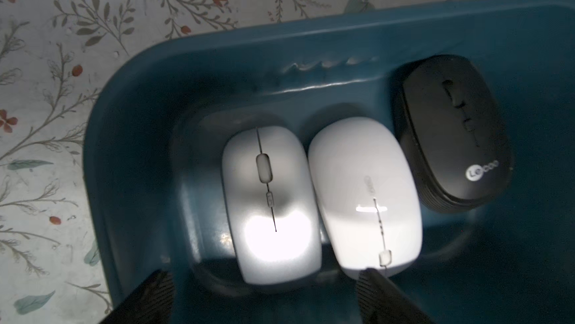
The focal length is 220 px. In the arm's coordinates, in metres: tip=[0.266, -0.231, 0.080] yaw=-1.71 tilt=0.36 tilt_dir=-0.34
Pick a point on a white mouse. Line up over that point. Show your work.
White mouse: pixel (360, 171)
Where the gripper would land: (256, 233)
Offset right in the image ≈ 0.060 m
Offset up in the image ≈ 0.037 m
Image right, in the arm's axes = (cos(yaw), sin(yaw)) = (cos(-1.71), sin(-1.71)) = (-0.139, -0.990)
Image up, in the arm's axes = (-sin(yaw), cos(yaw)) = (0.990, -0.139)
Move = offset right × image right + offset up × image up = 0.060 × (-0.139, -0.990) + 0.037 × (0.990, -0.139) = (0.028, -0.065) m
Target = tip + move = (0.266, -0.231) + (0.028, -0.065) = (0.294, -0.296) m
Distance to move = √(0.028² + (-0.065)²) = 0.071 m
Lined up to begin with (within 0.02 m)? 0.071 ≥ 0.02, so no
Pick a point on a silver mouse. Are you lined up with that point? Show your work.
Silver mouse: pixel (270, 196)
Where the gripper would land: (256, 233)
Offset right in the image ≈ 0.008 m
Offset up in the image ≈ 0.022 m
Image right, in the arm's axes = (cos(yaw), sin(yaw)) = (cos(-1.71), sin(-1.71)) = (-0.139, -0.990)
Image up, in the arm's axes = (-sin(yaw), cos(yaw)) = (0.990, -0.139)
Move = offset right × image right + offset up × image up = 0.008 × (-0.139, -0.990) + 0.022 × (0.990, -0.139) = (0.021, -0.011) m
Target = tip + move = (0.266, -0.231) + (0.021, -0.011) = (0.287, -0.242) m
Distance to move = √(0.021² + (-0.011)²) = 0.024 m
Lined up (within 0.02 m)? 0.024 ≥ 0.02, so no
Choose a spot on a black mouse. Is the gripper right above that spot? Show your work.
Black mouse: pixel (449, 122)
Where the gripper would land: (256, 233)
Offset right in the image ≈ 0.115 m
Offset up in the image ≈ 0.063 m
Image right, in the arm's axes = (cos(yaw), sin(yaw)) = (cos(-1.71), sin(-1.71)) = (-0.139, -0.990)
Image up, in the arm's axes = (-sin(yaw), cos(yaw)) = (0.990, -0.139)
Move = offset right × image right + offset up × image up = 0.115 × (-0.139, -0.990) + 0.063 × (0.990, -0.139) = (0.046, -0.123) m
Target = tip + move = (0.266, -0.231) + (0.046, -0.123) = (0.312, -0.354) m
Distance to move = √(0.046² + (-0.123)²) = 0.131 m
Lined up (within 0.02 m)? 0.131 ≥ 0.02, so no
